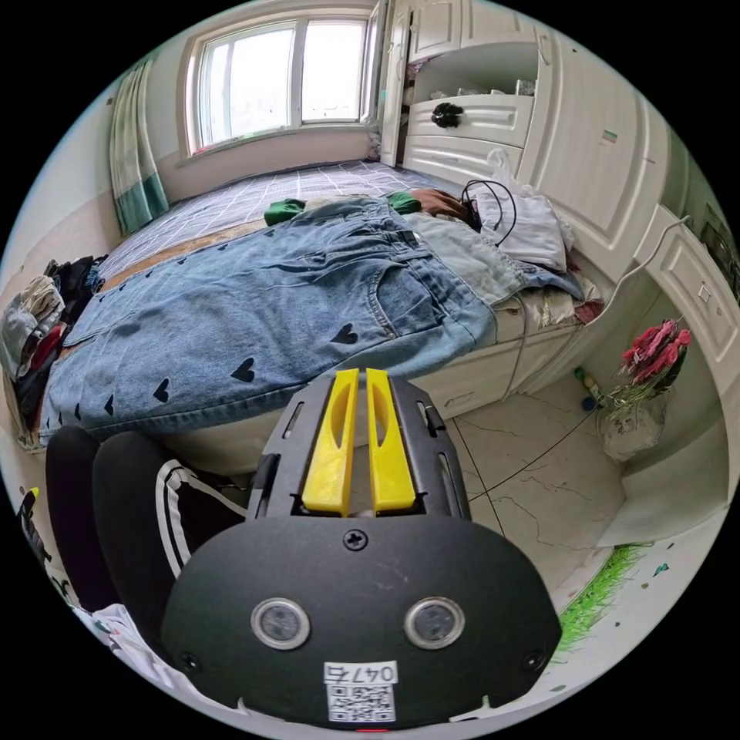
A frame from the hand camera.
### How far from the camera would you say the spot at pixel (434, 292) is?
12.9 inches.

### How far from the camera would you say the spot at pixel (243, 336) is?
12.5 inches.

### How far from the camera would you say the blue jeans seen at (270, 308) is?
13.3 inches.

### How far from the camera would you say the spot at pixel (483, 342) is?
11.2 inches.

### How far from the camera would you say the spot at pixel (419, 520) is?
1.9 inches.

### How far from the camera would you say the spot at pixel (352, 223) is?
17.9 inches.

